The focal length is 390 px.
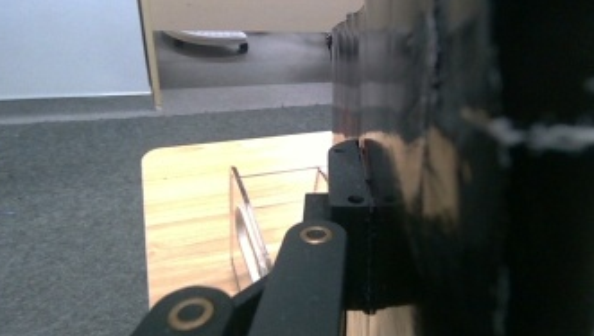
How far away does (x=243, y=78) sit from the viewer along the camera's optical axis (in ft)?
6.237

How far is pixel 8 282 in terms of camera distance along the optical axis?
3.334 ft

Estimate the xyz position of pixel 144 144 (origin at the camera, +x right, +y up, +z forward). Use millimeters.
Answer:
(-549, 86, 1458)

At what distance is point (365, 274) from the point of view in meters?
0.089

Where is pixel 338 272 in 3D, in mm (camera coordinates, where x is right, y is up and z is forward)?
(7, -17, 66)

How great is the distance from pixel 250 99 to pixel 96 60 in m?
0.611

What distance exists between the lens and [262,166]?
1.753 ft

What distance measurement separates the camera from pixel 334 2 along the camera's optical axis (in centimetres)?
157.6

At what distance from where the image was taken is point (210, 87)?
5.903ft

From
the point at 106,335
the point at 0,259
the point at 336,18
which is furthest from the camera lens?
the point at 336,18

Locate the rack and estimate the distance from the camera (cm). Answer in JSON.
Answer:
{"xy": [246, 232], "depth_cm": 29.4}

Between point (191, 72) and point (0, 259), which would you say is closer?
point (0, 259)

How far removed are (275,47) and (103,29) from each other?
100.4 centimetres

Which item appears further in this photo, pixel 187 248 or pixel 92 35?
pixel 92 35

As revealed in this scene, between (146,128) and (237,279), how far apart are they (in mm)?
1277

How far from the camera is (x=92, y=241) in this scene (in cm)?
113.0

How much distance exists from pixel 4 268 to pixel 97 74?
742 millimetres

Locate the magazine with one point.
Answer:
(397, 70)

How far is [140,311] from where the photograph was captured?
989 mm
